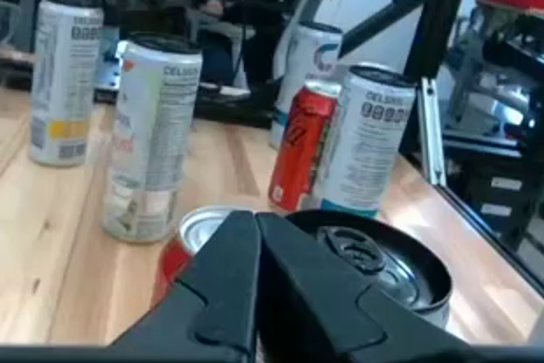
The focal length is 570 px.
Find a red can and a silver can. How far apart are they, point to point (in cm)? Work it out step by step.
Red can: pixel (314, 100), depth ≈ 49.8 cm
Silver can: pixel (69, 23), depth ≈ 44.7 cm
Gap across the image ≈ 21.1 cm
Depth gap = 49.8 − 44.7 = 5.1 cm
Straight-line distance = √(gap across the image² + depth gap²) = √(21.1² + 5.1²) = 21.7 cm
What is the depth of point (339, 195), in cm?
46.2
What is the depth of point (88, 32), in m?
0.453
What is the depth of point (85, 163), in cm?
47.1
